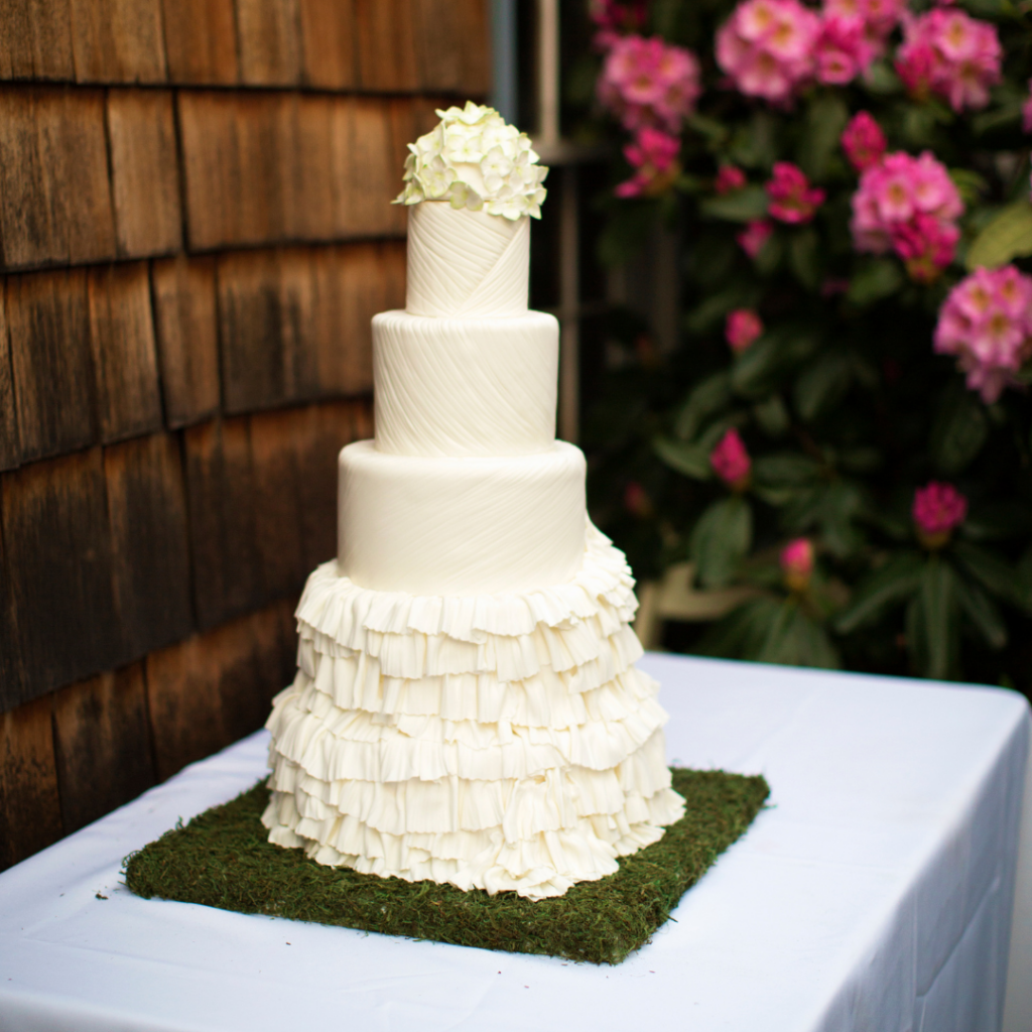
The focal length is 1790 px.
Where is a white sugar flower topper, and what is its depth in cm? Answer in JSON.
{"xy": [475, 165], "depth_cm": 146.0}
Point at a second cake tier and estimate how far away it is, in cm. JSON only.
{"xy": [460, 521], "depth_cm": 146.2}
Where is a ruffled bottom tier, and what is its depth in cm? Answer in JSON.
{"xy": [473, 734], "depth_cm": 144.3}
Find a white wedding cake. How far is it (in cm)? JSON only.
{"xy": [467, 588], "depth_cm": 147.1}
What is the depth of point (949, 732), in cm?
181.4
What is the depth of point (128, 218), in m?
1.707
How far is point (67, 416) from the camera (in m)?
1.646
